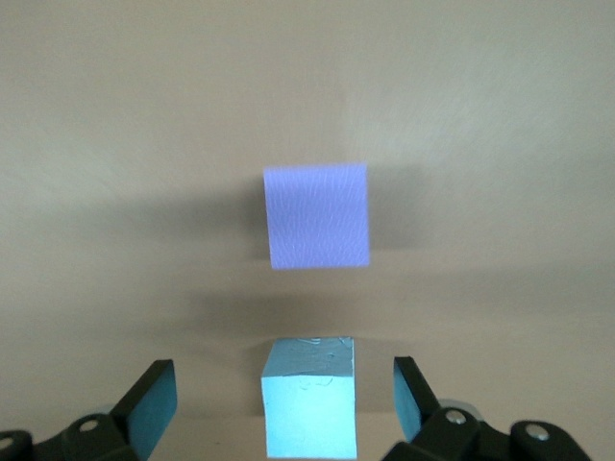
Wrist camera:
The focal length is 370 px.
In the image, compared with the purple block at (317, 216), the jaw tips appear lower.
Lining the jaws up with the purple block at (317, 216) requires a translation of 0.016 metres right and 0.062 metres up.
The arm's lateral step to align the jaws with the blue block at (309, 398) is 0.011 metres right.
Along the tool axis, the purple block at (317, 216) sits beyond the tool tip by 0.063 metres.
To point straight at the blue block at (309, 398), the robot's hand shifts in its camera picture down.
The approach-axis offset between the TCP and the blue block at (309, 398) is 0.062 metres.
